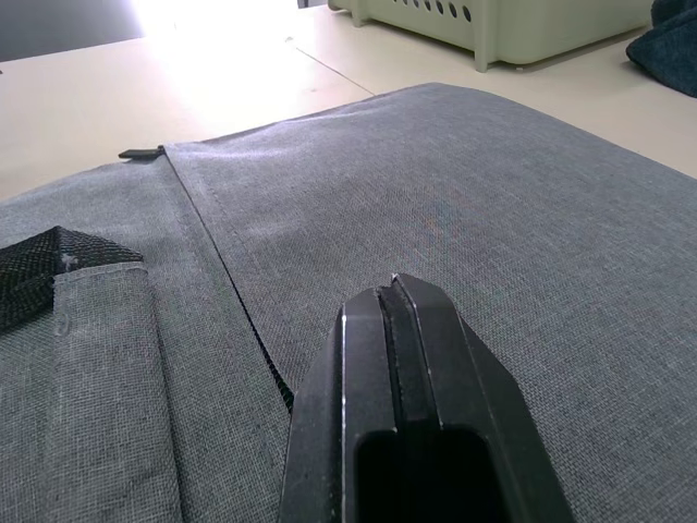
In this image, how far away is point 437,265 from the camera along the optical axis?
125mm

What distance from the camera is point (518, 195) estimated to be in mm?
151

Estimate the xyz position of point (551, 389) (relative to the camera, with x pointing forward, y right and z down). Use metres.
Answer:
(0.092, 0.044, 0.028)

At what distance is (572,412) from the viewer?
0.287 ft

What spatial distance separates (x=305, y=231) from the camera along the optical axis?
0.138 metres

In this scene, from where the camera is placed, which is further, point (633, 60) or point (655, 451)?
point (633, 60)

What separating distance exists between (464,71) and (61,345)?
1.184 ft

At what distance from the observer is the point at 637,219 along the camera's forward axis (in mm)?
137

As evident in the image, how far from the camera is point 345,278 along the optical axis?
119 millimetres

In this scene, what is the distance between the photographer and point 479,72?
0.357 meters

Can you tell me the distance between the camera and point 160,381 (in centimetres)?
10.0

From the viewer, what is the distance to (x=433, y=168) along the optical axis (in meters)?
0.169

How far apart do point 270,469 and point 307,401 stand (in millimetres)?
26

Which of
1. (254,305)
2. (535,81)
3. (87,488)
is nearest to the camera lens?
(87,488)

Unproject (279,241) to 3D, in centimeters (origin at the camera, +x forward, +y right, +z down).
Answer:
(13.6, -2.2, -0.6)

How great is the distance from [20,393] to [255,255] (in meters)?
0.070

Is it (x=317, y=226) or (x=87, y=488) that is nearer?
(x=87, y=488)

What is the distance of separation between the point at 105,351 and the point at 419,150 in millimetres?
138

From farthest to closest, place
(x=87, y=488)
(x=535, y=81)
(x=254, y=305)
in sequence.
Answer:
(x=535, y=81) > (x=254, y=305) > (x=87, y=488)

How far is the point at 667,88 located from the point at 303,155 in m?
0.299

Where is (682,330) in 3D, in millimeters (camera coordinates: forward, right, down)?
(101, 81, 17)

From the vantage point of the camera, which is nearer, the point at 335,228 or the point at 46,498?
the point at 46,498

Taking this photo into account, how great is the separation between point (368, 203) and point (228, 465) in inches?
3.72
